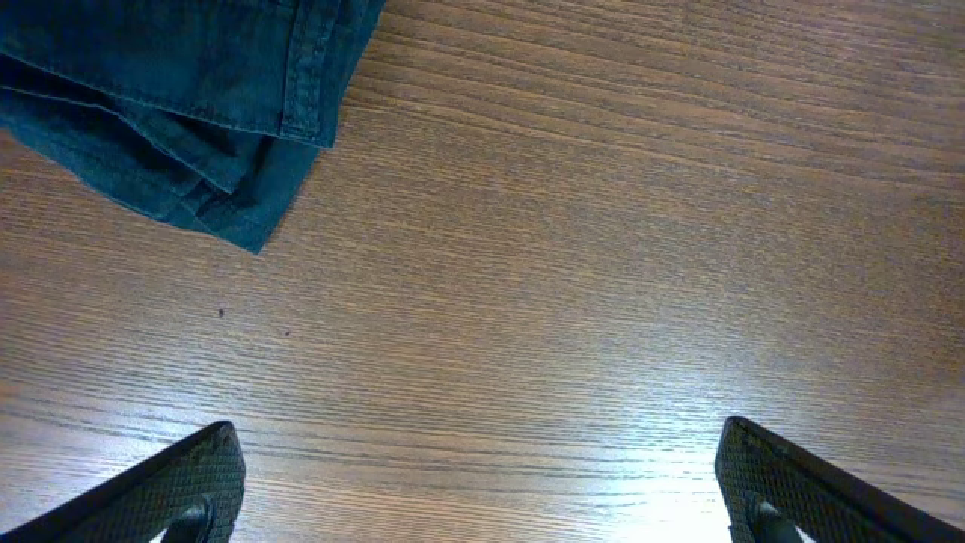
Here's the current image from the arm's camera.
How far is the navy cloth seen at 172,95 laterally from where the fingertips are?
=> Maybe 0.102 metres to the left.
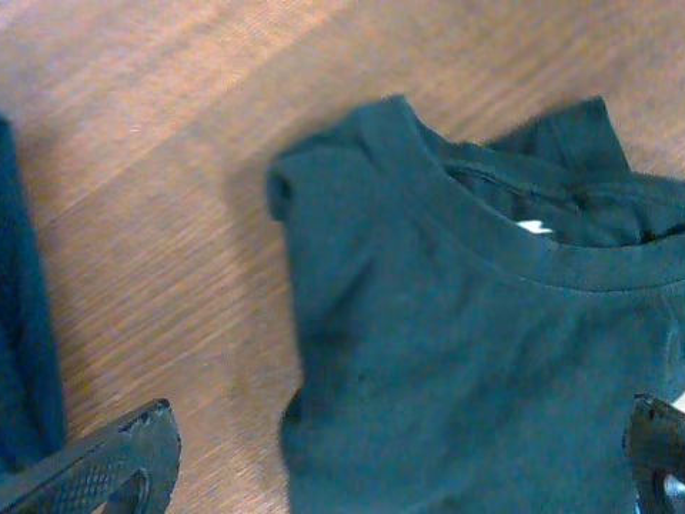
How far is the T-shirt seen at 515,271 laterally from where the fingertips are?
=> Maybe 0.043 metres to the right.
